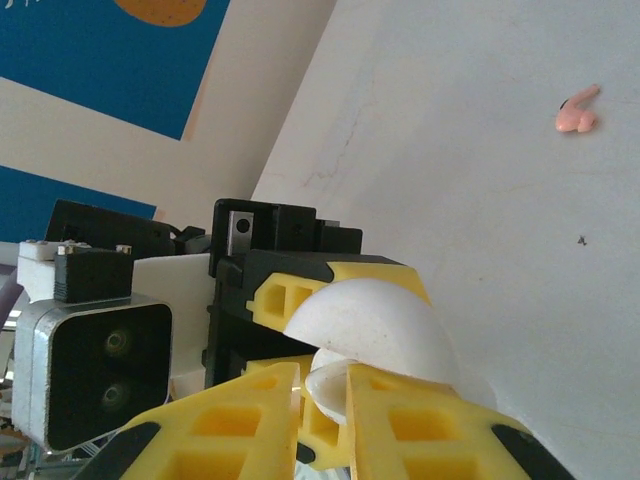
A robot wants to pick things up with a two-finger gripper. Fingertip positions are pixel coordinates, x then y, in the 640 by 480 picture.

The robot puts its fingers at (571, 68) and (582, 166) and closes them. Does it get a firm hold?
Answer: Yes

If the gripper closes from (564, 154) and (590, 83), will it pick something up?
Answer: No

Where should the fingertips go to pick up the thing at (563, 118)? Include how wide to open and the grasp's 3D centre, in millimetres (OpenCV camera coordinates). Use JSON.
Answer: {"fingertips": [[543, 129], [615, 99]], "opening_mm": 42, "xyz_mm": [167, -80, 251]}

